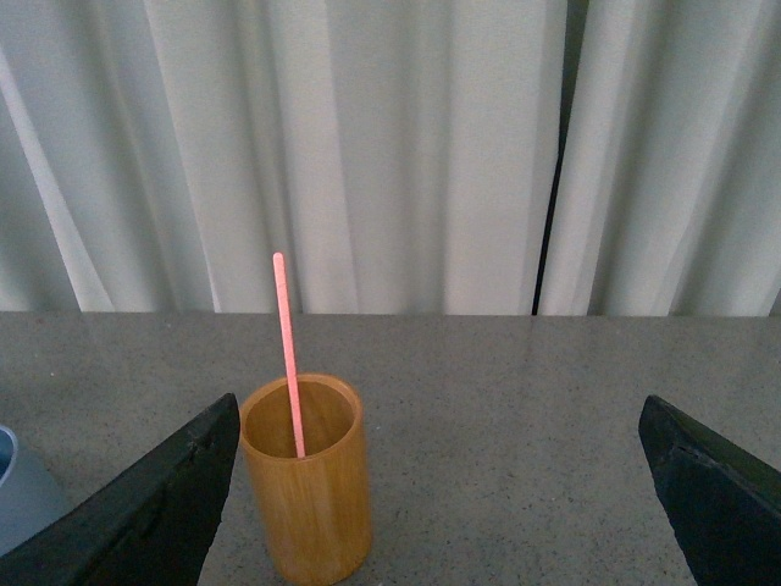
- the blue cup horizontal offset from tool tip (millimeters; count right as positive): -237
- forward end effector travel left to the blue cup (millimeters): 125
